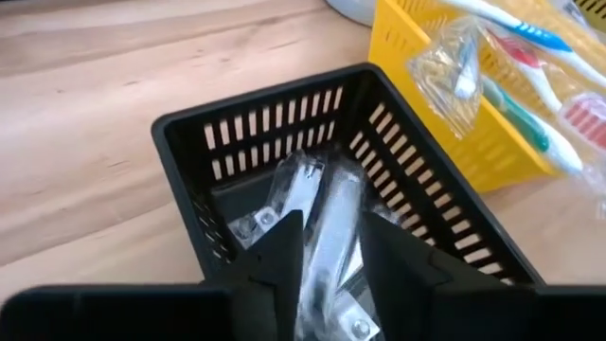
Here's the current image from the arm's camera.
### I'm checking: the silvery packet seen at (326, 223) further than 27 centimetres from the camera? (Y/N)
N

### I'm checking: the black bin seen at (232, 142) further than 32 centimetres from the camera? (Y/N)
N

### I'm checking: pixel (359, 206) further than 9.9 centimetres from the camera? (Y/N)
Y

